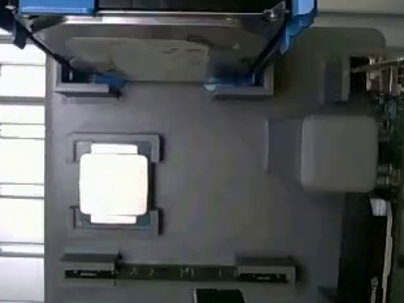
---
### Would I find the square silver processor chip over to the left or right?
Left.

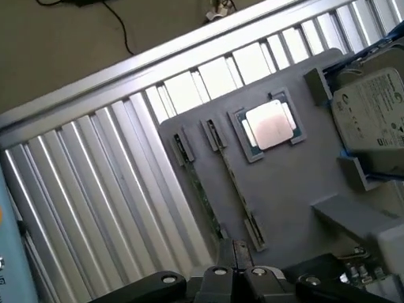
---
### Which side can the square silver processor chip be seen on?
Right.

